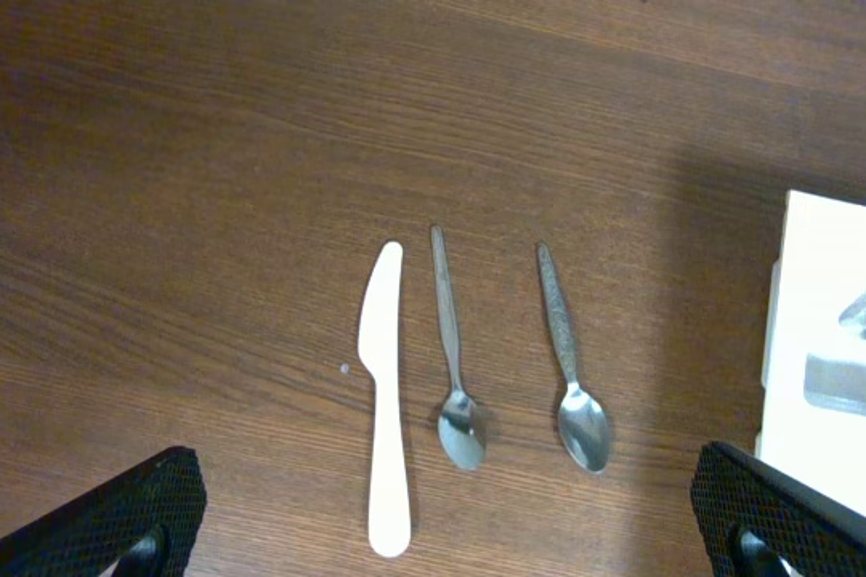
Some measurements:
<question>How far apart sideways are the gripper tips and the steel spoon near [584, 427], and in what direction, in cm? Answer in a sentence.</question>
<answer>Lining my fingers up with the steel spoon near [584, 427] takes a sideways move of 7.6 centimetres right.</answer>
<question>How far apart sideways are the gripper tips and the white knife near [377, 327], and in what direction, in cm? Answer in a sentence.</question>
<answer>Lining my fingers up with the white knife near [377, 327] takes a sideways move of 4.3 centimetres left.</answer>
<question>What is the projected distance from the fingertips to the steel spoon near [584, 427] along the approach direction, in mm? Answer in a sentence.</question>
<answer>Depth-wise, along the approach, the steel spoon near [584, 427] lies in front of the fingers by 162 millimetres.</answer>
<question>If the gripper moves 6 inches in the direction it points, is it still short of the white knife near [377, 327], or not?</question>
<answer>Yes</answer>
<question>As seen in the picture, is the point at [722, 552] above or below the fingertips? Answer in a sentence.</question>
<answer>In the picture, the point at [722, 552] is below the fingertips.</answer>
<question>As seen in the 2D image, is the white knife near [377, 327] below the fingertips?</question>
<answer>No.</answer>
